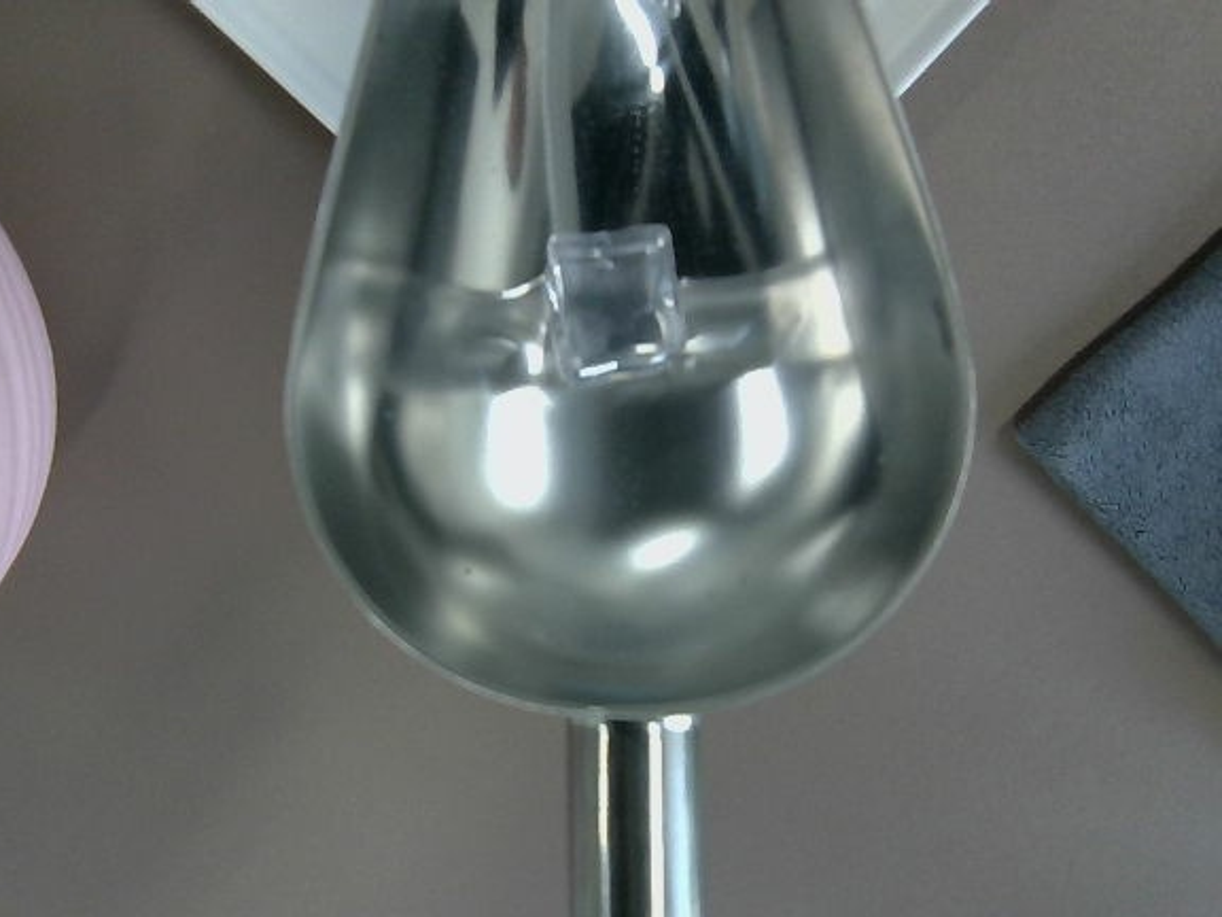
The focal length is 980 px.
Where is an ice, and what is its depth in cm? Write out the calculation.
Location: (612, 281)
Opposite edges: (550, 308), (674, 295)
Size in the image = sqrt((674 - 550)**2 + (308 - 295)**2) = 125 px
Actual size ~ 2.0 cm
Depth = focal length * actual size / size in the image = 980 * 2.0 / 125 = 15.7 cm
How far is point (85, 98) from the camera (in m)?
0.296
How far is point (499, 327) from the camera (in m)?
0.154
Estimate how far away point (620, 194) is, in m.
0.162
